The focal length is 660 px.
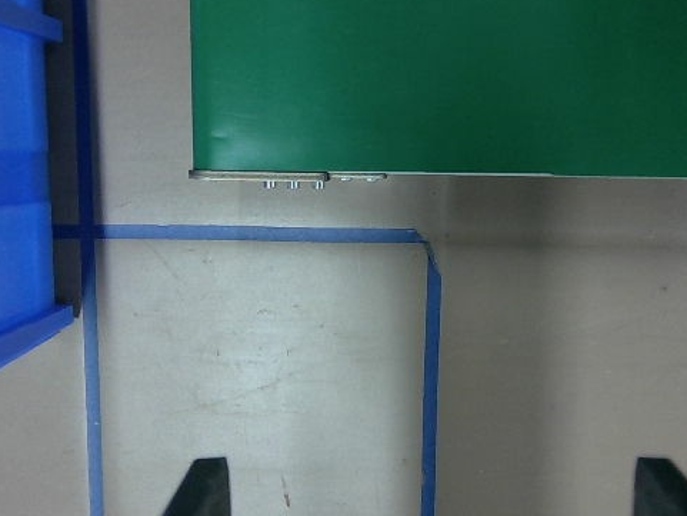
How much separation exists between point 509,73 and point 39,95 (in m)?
0.301

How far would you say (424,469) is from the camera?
482 millimetres

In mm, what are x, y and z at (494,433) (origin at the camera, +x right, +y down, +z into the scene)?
(109, 126, 475)

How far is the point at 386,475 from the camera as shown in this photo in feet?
1.590

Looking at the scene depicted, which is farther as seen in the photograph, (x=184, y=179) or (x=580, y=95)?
(x=184, y=179)

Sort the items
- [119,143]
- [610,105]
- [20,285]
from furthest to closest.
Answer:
1. [119,143]
2. [20,285]
3. [610,105]

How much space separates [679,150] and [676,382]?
181mm

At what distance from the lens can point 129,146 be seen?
458 millimetres

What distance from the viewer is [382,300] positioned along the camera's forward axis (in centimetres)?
46.5

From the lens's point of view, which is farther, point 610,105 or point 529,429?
point 529,429

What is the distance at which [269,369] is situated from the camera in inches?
18.80

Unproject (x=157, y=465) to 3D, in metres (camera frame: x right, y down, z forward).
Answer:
(-0.133, 0.149, 0.494)

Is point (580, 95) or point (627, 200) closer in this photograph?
point (580, 95)

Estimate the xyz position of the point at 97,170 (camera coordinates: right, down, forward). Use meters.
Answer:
(-0.167, -0.060, 0.463)

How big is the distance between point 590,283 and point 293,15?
0.874 ft

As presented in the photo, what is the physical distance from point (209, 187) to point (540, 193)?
227mm

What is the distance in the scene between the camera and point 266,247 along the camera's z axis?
1.522ft

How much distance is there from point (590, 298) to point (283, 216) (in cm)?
22.1

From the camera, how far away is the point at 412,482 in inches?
19.07

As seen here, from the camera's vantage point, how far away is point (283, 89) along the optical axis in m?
0.378

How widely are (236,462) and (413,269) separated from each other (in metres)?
0.190

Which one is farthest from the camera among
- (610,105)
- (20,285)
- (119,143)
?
(119,143)

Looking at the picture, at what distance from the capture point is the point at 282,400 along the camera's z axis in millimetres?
481
